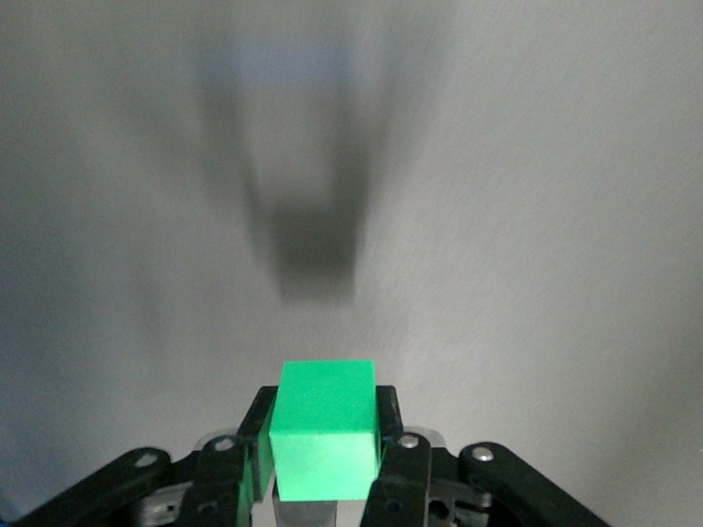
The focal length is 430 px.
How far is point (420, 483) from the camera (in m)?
0.093
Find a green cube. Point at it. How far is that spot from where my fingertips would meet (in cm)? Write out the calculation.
Where the fingertips would meet: pixel (328, 429), depth ≈ 16.4 cm
Green cube: pixel (326, 429), depth ≈ 13.6 cm
Ahead = object depth − fingertip depth = 13.6 − 16.4 = -2.8 cm
Right of the fingertips ≈ 0.1 cm
Down from the fingertips ≈ -1.0 cm
Total distance = √(ahead² + right² + down²) = √((-2.8)² + 0.1² + (-1.0)²) = 3.0 cm
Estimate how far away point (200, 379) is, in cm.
23.7
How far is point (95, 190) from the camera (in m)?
0.185
